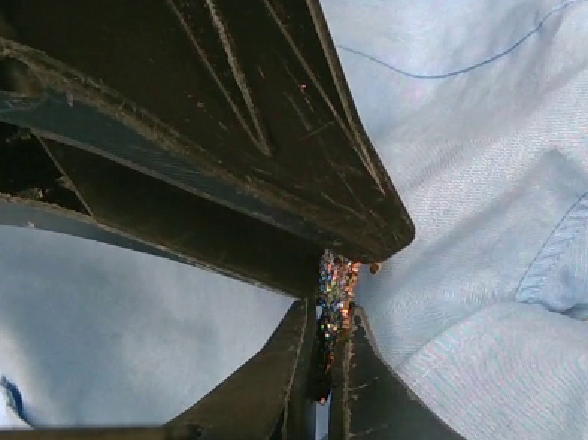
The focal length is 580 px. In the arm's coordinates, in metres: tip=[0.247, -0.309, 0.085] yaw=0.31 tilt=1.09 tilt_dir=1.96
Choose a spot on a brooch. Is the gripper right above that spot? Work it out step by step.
Brooch: pixel (327, 290)
Spot straight below the gripper: (362, 331)
Error right in the image ≈ 0.001 m
Error up in the image ≈ 0.005 m
Image right, in the arm's axes = (cos(yaw), sin(yaw)) = (cos(0.31), sin(0.31)) = (0.952, 0.305)
Image up, in the arm's axes = (-sin(yaw), cos(yaw)) = (-0.305, 0.952)
Move = error right · image right + error up · image up = 0.001 · (0.952, 0.305) + 0.005 · (-0.305, 0.952) = (-0.001, 0.005) m
Target = tip + move = (0.247, -0.309) + (-0.001, 0.005) = (0.246, -0.304) m
Distance to move = √((-0.001)² + 0.005²) = 0.005 m
Lined up (within 0.02 m)? 0.005 < 0.02, so yes
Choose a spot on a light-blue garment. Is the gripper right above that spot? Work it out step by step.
Light-blue garment: pixel (532, 82)
Spot straight below the gripper: (362, 331)
Error right in the image ≈ 0.064 m
Error up in the image ≈ 0.089 m
Image right, in the arm's axes = (cos(yaw), sin(yaw)) = (cos(0.31), sin(0.31)) = (0.952, 0.305)
Image up, in the arm's axes = (-sin(yaw), cos(yaw)) = (-0.305, 0.952)
Move = error right · image right + error up · image up = 0.064 · (0.952, 0.305) + 0.089 · (-0.305, 0.952) = (0.034, 0.104) m
Target = tip + move = (0.247, -0.309) + (0.034, 0.104) = (0.281, -0.205) m
Distance to move = √(0.034² + 0.104²) = 0.109 m
Lined up (within 0.02 m)? 0.109 ≥ 0.02, so no
